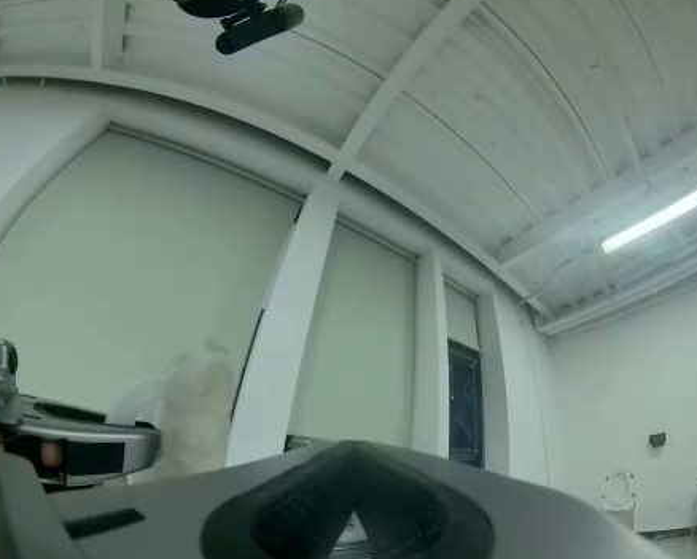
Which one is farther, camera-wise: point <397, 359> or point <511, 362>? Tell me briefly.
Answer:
Depth comparison of point <397, 359> and point <511, 362>: the farther is point <511, 362>.
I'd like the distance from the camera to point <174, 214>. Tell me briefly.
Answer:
Measured from the camera, point <174, 214> is 118 centimeters away.
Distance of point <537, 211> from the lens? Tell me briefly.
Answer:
Measured from the camera, point <537, 211> is 175 centimeters away.
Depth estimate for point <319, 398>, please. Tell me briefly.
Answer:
The camera sees point <319, 398> at a depth of 107 centimeters.
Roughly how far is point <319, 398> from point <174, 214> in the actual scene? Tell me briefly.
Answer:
Taking depth into account, point <319, 398> and point <174, 214> are 126 centimeters apart.
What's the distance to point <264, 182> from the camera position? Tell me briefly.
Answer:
Measured from the camera, point <264, 182> is 158 centimeters away.
